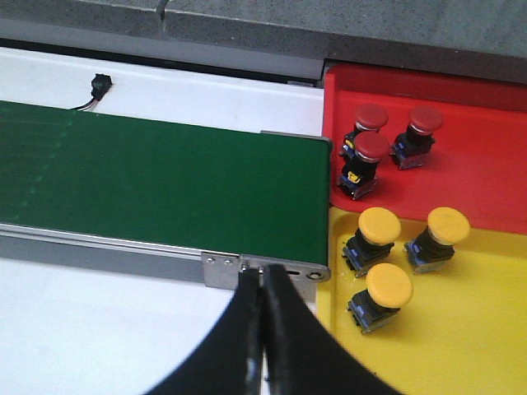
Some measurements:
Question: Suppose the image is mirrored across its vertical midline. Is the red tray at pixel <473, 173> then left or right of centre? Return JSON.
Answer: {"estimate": "left"}

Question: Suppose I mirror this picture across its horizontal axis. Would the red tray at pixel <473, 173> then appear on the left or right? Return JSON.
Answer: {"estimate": "right"}

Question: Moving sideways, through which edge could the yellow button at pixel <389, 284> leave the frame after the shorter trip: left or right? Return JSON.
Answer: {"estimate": "right"}

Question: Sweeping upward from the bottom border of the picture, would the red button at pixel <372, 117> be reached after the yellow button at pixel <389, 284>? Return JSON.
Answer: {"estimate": "yes"}

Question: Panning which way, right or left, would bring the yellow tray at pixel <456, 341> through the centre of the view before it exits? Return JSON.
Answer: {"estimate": "right"}

